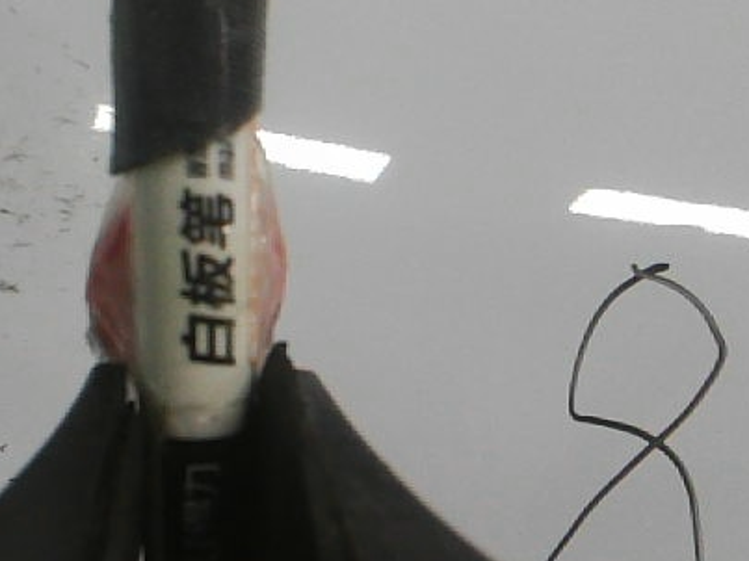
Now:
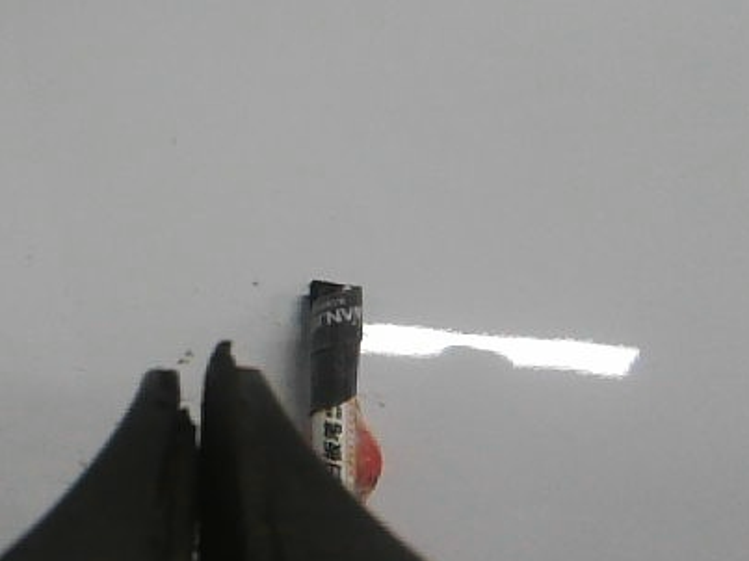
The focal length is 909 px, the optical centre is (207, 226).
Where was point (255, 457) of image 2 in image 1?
on the gripper
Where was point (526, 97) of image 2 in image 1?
out of view
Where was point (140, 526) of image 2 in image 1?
on the gripper
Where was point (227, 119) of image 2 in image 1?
out of view
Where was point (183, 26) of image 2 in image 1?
out of view
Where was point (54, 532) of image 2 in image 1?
on the gripper
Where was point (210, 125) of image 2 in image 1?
out of view
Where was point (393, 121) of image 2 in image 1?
out of view
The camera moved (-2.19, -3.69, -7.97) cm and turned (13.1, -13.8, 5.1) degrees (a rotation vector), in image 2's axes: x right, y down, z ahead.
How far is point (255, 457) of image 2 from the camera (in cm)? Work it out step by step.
Match in image 1: it moves with the camera, so can't triangulate
Depth by eye ≈ 9.6 cm
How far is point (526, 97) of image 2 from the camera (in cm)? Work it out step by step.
Match in image 1: out of view, so can't triangulate
Depth by eye ≈ 37.2 cm
